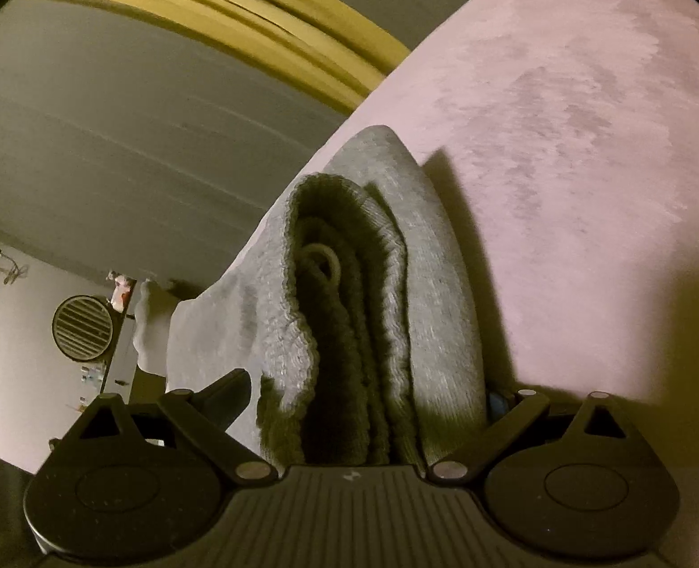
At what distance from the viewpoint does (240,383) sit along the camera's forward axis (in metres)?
0.11

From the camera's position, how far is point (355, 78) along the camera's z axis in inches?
30.46

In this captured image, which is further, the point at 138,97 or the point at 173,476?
the point at 138,97

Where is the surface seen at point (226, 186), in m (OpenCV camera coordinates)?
(-0.425, -0.338, 1.054)

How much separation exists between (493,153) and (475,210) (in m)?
0.04

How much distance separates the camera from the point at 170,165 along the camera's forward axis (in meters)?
0.95

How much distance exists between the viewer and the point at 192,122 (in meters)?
0.84

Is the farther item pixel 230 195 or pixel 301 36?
pixel 230 195

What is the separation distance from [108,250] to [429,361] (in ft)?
5.53

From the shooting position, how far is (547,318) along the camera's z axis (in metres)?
0.11

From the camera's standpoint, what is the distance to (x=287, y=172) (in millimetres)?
1027

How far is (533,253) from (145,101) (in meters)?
1.08

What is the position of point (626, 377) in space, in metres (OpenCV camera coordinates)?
(0.095, 0.031, 0.080)

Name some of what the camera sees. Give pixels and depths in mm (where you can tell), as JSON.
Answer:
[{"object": "round slatted vent", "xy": [80, 328]}, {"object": "hanging white cloth", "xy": [151, 335], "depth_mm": 1351}, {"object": "pants", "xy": [360, 304]}]

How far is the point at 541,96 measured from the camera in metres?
0.14

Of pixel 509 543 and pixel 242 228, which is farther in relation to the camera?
pixel 242 228

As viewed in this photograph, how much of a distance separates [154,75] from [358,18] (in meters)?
0.59

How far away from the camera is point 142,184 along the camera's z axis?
3.295 feet
